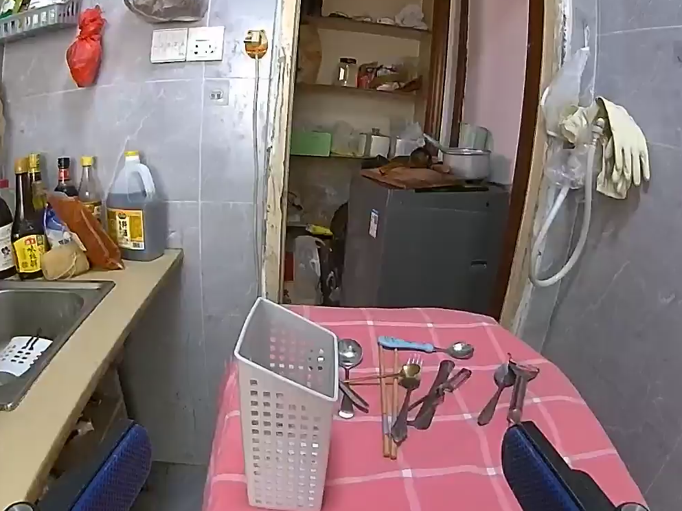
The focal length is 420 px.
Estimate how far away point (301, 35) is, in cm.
186.7
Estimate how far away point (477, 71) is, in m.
1.652
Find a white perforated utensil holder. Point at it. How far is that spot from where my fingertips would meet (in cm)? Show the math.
Where the fingertips would meet: pixel (325, 414), depth ≈ 13.1 cm
White perforated utensil holder: pixel (285, 356), depth ≈ 41.7 cm
Ahead = object depth - fingertip depth = 41.7 - 13.1 = 28.6 cm
Right of the fingertips ≈ -4.1 cm
Down from the fingertips ≈ 1.7 cm
Distance = sqrt(ahead^2 + right^2 + down^2) = sqrt(28.6^2 + (-4.1)^2 + 1.7^2) = 28.9 cm
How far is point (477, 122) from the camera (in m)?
1.707
